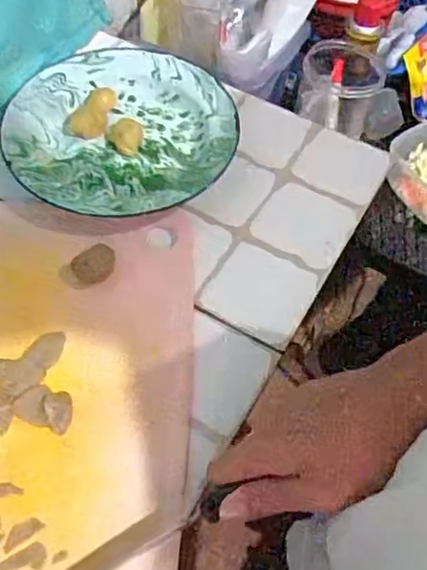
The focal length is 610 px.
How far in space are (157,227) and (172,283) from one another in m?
0.056

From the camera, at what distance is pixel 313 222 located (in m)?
0.539

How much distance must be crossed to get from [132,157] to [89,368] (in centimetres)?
21.1

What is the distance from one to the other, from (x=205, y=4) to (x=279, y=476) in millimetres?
517

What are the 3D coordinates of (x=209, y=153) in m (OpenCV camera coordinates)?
(-0.003, -0.121, 0.550)

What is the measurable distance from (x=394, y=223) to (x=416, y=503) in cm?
51.7

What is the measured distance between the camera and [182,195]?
0.519 m

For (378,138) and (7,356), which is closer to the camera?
(7,356)

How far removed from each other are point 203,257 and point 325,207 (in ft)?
0.409

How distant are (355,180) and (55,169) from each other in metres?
0.278

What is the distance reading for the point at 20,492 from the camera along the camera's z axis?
410 millimetres

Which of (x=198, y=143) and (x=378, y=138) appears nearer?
(x=198, y=143)

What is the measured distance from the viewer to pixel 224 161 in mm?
528

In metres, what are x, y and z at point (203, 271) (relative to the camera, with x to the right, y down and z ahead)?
(-0.008, -0.012, 0.506)

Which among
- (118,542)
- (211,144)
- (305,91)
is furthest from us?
(305,91)

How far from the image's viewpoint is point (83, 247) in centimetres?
50.2

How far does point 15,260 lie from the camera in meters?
0.496

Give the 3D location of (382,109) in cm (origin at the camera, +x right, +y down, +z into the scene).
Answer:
(22.8, -23.8, 80.5)

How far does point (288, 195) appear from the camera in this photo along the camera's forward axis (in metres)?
0.553

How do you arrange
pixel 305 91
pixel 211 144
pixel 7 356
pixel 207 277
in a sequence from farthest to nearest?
pixel 305 91, pixel 211 144, pixel 207 277, pixel 7 356

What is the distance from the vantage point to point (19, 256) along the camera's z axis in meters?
0.498

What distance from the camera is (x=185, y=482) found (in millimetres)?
419
